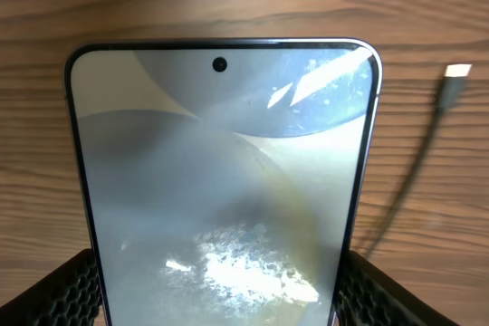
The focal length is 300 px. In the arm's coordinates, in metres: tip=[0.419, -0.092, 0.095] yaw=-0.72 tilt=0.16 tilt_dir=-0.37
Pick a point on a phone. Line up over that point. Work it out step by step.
Phone: pixel (223, 123)
Where the gripper would land: (207, 267)
Offset right in the picture ≈ 0.003 m
Offset up in the picture ≈ 0.048 m
Picture right, in the arm's axes = (cos(yaw), sin(yaw)) = (cos(-0.72), sin(-0.72)) = (0.752, -0.659)
Picture up, in the arm's axes = (-sin(yaw), cos(yaw)) = (0.659, 0.752)
Move = offset right × picture right + offset up × picture up = 0.003 × (0.752, -0.659) + 0.048 × (0.659, 0.752) = (0.034, 0.034) m
New position = tip + move = (0.419, -0.092) + (0.034, 0.034) = (0.453, -0.058) m
Length of the move = √(0.034² + 0.034²) = 0.048 m
Lined up before the move (within 0.02 m)? 0.048 ≥ 0.02, so no
